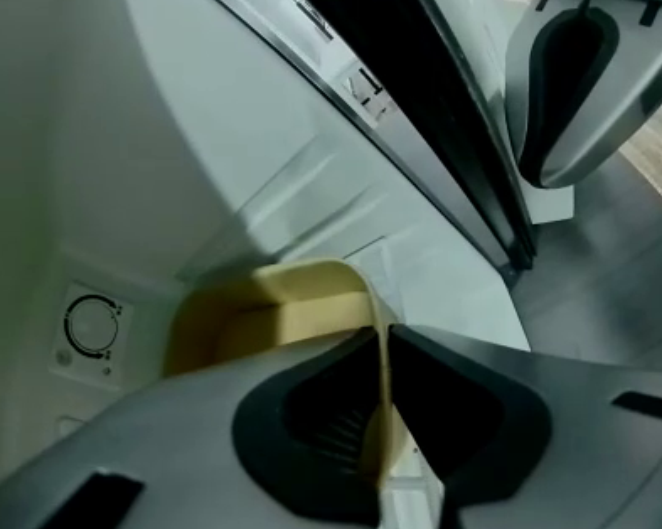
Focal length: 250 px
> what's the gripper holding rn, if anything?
the rim of a pale yellow container
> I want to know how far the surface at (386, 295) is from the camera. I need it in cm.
It's about 14.8 cm away.
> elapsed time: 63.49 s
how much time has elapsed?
63.49 s have elapsed.
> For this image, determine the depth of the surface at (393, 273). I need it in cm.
I'd estimate 15.9 cm.
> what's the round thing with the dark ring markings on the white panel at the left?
It looks like a round control dial.
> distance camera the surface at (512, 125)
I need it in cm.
The depth is 9.7 cm.
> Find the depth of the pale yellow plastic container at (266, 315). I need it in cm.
17.7 cm from the camera.
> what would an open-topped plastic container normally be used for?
It's normally used for holding or storing things.
